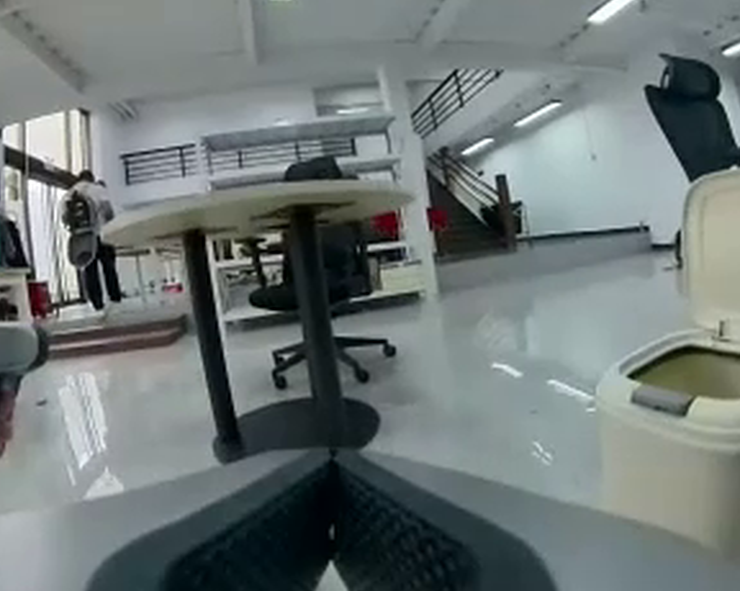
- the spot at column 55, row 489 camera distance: 961 millimeters.
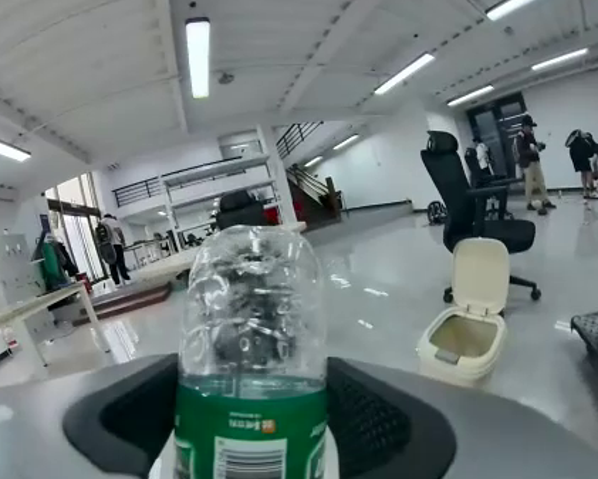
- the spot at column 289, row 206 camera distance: 4174 millimeters.
